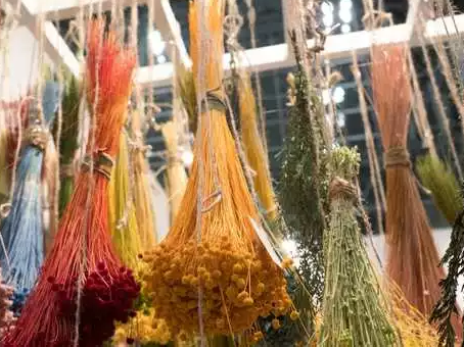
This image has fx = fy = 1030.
Query: What length does the dried grass bundle at (403, 187) have? (in meters) Roughly is fine. Number only.
Result: 0.5
Query: Identify the one closer to the camera: the green dried flower bunch at (306, 178) or the dried grass bundle at (403, 187).
Result: green dried flower bunch
Query: How far does the yellow dried flower bunch at (218, 285) lie from the point of view of this shot? (in meters) Roughly is fine. Number only.
Result: 1.4
